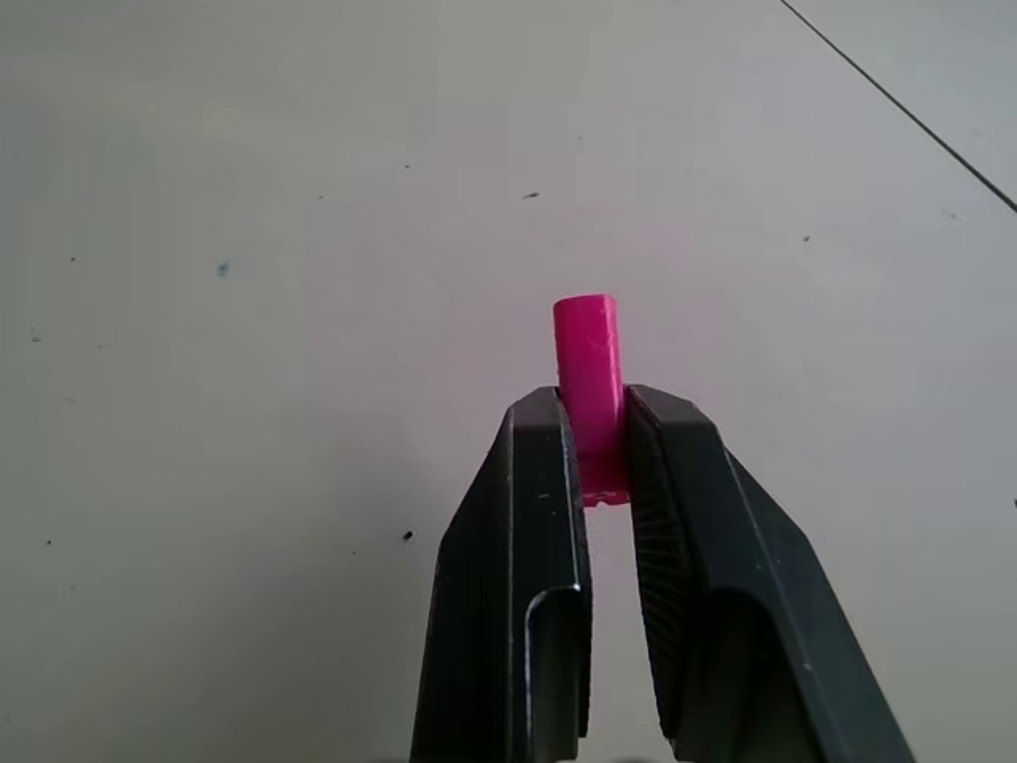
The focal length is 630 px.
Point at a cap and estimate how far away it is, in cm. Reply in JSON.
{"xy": [590, 382], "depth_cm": 9.3}
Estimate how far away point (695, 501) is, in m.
0.066
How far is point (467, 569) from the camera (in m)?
0.064
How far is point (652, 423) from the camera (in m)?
0.079
